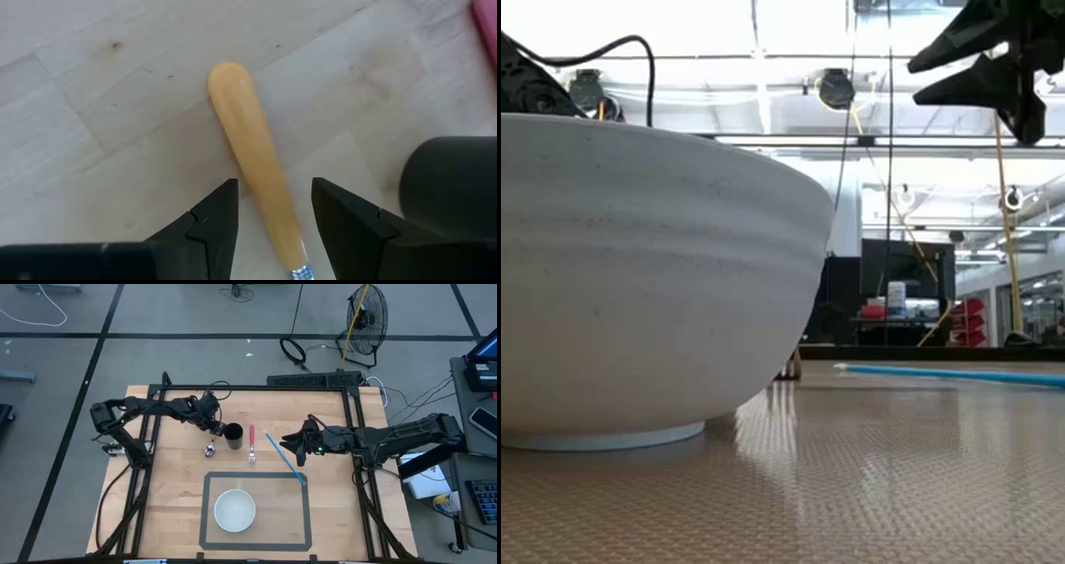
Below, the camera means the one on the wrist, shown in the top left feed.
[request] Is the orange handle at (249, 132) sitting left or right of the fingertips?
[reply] left
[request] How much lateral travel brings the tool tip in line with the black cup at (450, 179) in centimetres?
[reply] right by 8.3 cm
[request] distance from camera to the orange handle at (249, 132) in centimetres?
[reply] 11.0 cm
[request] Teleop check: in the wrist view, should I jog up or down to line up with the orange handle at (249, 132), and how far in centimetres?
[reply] up by 2.2 cm
